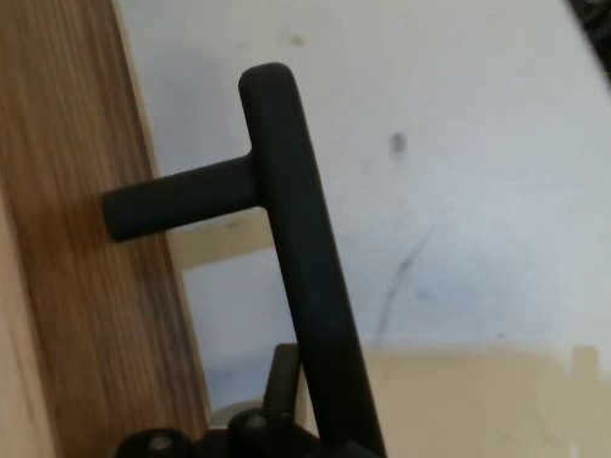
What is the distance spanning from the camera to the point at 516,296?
0.240 m

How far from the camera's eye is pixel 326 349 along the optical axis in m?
0.170

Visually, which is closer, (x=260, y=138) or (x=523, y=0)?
(x=260, y=138)

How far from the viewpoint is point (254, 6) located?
0.260 meters

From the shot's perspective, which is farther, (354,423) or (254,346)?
(254,346)

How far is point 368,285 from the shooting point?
24.6 cm

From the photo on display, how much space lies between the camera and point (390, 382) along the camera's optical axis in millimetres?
242

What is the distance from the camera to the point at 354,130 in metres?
0.251

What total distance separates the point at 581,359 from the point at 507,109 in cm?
8.5

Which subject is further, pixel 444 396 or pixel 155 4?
pixel 155 4

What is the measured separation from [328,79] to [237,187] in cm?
8.7

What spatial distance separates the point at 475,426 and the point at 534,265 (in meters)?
0.056

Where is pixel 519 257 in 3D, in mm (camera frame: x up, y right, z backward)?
(-9, 70, -241)

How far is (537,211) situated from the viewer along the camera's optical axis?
241 mm

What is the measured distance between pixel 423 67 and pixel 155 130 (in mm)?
95

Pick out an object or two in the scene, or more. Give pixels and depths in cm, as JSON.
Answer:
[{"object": "handle", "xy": [300, 246], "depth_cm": 17.2}]

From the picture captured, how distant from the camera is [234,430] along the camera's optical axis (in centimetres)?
12.9

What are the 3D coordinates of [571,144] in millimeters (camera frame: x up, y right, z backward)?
(28, 88, -242)
